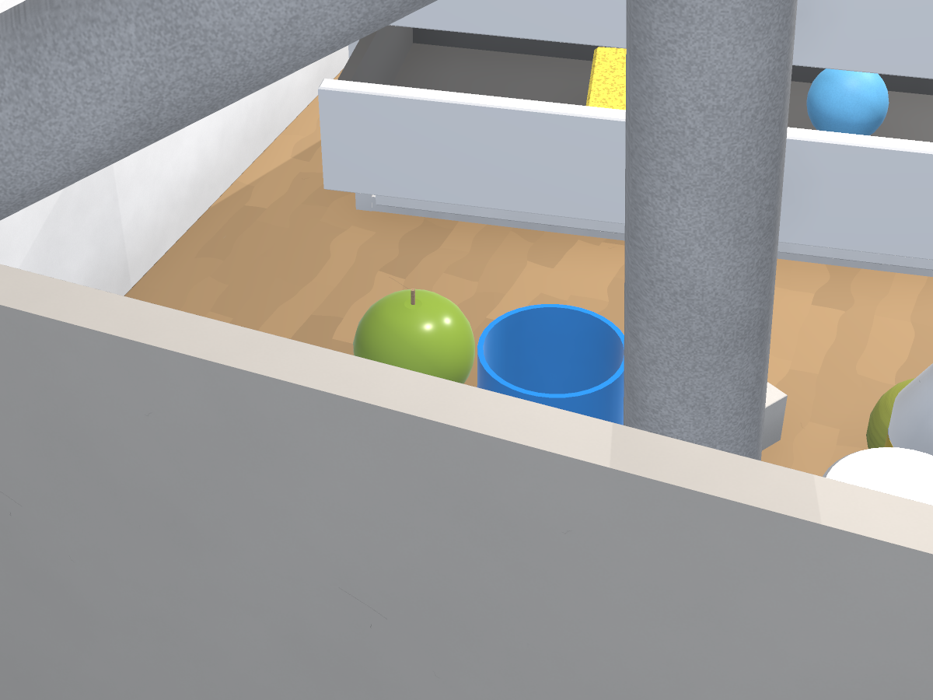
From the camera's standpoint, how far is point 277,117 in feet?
4.173

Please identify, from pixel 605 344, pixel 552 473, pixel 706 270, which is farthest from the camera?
pixel 605 344

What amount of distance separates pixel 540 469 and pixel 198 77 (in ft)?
0.506

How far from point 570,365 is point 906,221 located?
0.685 ft

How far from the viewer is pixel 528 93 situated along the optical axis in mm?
1083

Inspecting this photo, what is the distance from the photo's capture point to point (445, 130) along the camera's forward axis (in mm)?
950

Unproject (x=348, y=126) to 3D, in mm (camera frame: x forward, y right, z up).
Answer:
(963, -69, 131)

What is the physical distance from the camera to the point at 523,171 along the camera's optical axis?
95.7 cm

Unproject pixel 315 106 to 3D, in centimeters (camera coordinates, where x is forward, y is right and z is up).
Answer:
(127.0, -11.7, 18.8)

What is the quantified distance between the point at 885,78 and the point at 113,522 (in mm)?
676

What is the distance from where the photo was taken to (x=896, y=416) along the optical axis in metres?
0.810

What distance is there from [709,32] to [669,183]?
0.058 m

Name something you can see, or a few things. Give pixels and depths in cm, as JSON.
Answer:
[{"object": "ball", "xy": [847, 102], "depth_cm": 100.1}]

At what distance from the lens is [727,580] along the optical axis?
497mm

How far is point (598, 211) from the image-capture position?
0.963 metres

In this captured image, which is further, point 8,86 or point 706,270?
point 706,270

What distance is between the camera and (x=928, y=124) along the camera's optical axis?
41.47 inches

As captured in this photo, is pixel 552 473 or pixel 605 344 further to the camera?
pixel 605 344
